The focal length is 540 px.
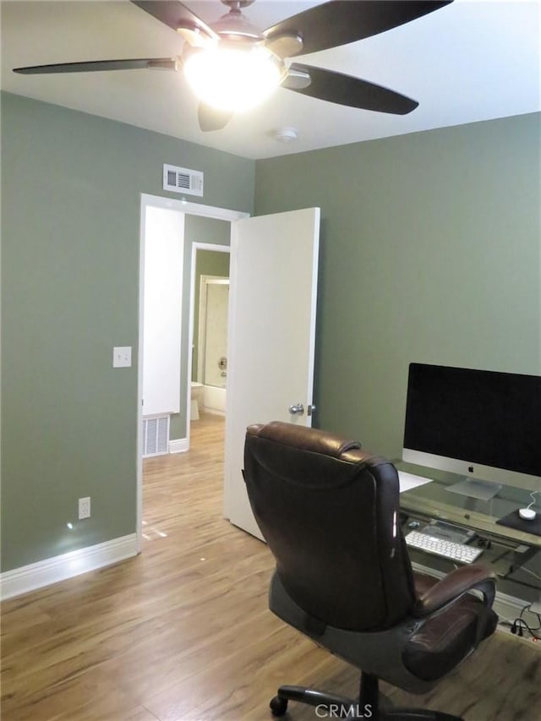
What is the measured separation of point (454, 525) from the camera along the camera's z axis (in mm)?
2119

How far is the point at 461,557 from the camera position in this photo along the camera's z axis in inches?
79.6

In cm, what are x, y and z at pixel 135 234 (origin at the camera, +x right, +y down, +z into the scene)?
(-78, -73, 313)

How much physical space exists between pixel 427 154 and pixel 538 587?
2.17 m

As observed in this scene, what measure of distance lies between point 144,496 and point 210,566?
122 centimetres

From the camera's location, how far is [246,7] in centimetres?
163

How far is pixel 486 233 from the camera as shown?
2.65m

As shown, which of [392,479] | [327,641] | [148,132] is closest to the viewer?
[392,479]

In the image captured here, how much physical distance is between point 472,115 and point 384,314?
3.54 ft

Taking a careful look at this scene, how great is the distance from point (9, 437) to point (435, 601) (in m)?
2.16

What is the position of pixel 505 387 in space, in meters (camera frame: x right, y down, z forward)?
(0.99, 0.11, 2.28)

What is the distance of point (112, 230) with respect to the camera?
3.03 meters

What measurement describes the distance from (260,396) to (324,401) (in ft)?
1.32

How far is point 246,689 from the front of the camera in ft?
7.04

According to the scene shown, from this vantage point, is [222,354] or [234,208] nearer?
[234,208]

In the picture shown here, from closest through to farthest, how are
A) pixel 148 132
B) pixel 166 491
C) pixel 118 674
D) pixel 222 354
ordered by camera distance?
pixel 118 674
pixel 148 132
pixel 166 491
pixel 222 354

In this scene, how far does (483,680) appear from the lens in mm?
2248

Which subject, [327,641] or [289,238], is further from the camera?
[289,238]

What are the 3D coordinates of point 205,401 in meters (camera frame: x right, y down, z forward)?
(-0.91, 0.57, 7.68)

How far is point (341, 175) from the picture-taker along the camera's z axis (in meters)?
3.27

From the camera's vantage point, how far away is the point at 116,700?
80.9 inches

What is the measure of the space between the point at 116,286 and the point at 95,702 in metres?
2.00
